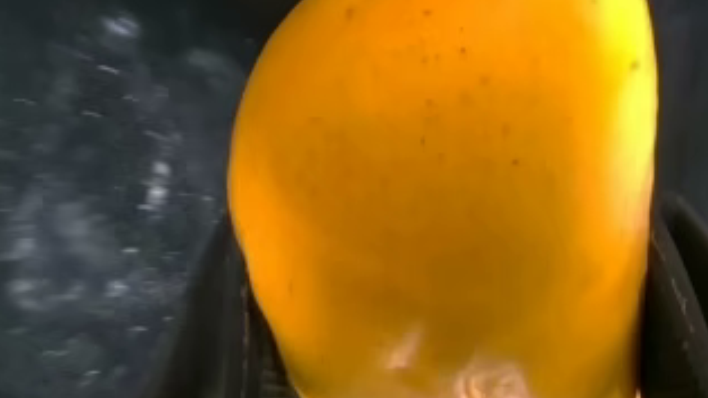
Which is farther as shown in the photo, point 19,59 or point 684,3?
point 684,3

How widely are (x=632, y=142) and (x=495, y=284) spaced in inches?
0.86

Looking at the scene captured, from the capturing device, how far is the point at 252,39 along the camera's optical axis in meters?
0.16

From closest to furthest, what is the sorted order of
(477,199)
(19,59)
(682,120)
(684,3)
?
(477,199) < (19,59) < (684,3) < (682,120)

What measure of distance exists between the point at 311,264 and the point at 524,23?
0.114 ft

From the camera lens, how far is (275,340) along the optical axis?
0.304ft

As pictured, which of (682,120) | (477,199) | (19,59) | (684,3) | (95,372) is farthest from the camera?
(682,120)

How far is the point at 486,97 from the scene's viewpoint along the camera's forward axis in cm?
7.5

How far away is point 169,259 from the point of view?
0.556 feet

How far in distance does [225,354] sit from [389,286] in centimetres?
2.1

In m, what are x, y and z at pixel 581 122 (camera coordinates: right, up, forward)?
(0.024, 0.008, 0.076)

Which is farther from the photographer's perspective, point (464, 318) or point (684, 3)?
point (684, 3)

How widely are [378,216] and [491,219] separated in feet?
0.04

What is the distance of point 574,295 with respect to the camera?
0.269ft

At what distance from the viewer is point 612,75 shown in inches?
3.02

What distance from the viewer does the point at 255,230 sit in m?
0.09

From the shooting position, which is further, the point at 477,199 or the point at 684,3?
the point at 684,3

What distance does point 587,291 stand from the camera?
82 millimetres

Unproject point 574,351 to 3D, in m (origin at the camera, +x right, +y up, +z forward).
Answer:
(0.027, -0.018, 0.085)

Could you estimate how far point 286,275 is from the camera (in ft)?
0.28

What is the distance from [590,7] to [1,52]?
0.11 metres

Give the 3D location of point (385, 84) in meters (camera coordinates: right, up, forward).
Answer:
(0.003, 0.012, 0.076)

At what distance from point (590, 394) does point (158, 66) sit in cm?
10.6
